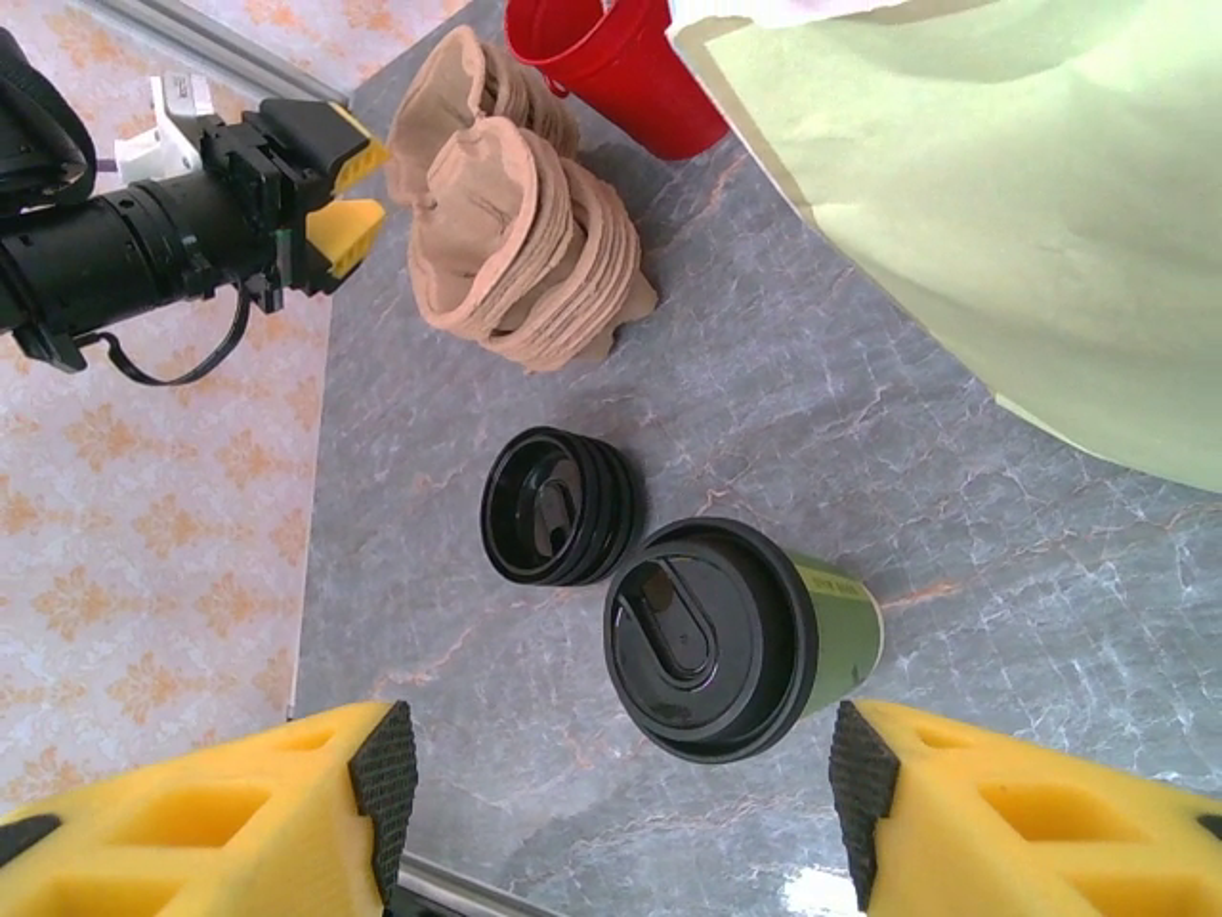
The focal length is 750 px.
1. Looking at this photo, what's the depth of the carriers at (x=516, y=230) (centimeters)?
Approx. 35.9 centimeters
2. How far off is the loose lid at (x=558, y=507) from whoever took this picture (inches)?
Approx. 16.9 inches
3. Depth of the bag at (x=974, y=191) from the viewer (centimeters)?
Approx. 11.9 centimeters
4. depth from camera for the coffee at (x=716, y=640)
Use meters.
Approx. 0.261 meters
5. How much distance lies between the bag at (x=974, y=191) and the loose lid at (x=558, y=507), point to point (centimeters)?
Approx. 33.2 centimeters
